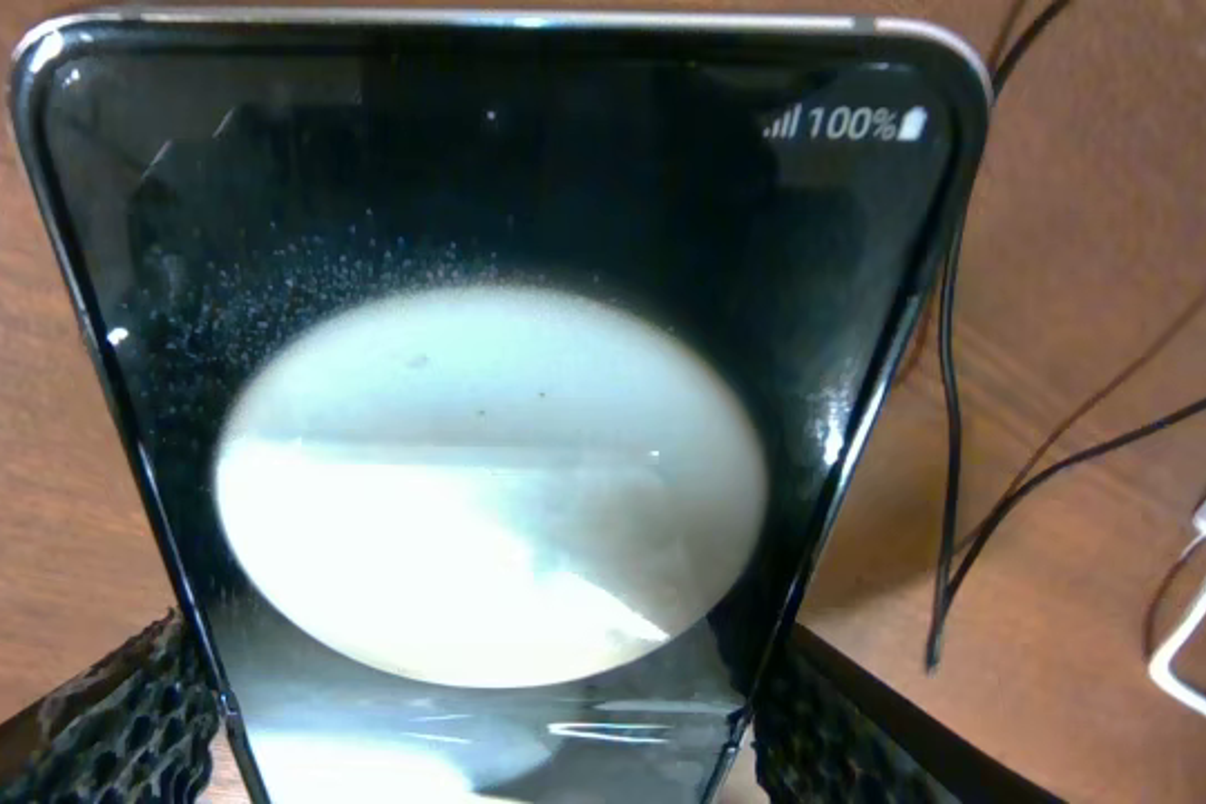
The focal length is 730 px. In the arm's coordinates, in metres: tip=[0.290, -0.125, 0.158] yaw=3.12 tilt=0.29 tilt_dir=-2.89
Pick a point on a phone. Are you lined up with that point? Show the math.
Phone: pixel (501, 257)
Spot straight below the gripper: (491, 659)
Offset right in the picture ≈ -0.004 m
Offset up in the picture ≈ 0.056 m
Picture right, in the arm's axes = (cos(yaw), sin(yaw)) = (cos(3.12), sin(3.12)) = (-1.000, 0.022)
Picture up, in the arm's axes = (-sin(yaw), cos(yaw)) = (-0.022, -1.000)
Move = offset right * picture right + offset up * picture up = -0.004 * (-1.000, 0.022) + 0.056 * (-0.022, -1.000) = (0.003, -0.056) m
New position = tip + move = (0.290, -0.125) + (0.003, -0.056) = (0.293, -0.181) m
Distance to move = sqrt(0.003^2 + (-0.056)^2) = 0.056 m
Lined up (within 0.02 m)? 0.056 >= 0.02, so no
